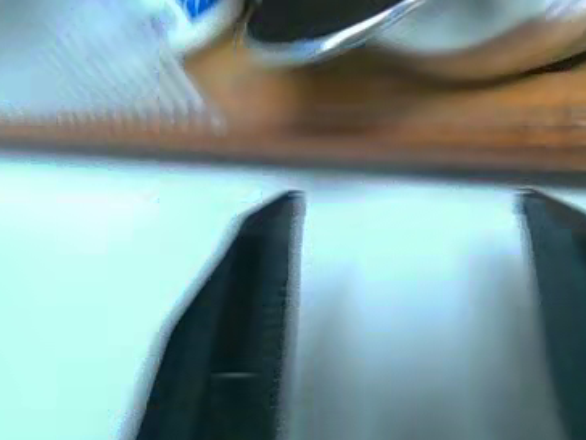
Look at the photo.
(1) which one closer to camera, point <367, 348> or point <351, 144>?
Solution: Point <367, 348>, it seems.
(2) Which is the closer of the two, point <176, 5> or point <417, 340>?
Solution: Point <417, 340> is closest.
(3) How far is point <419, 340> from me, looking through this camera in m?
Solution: I'd estimate 0.136 m.
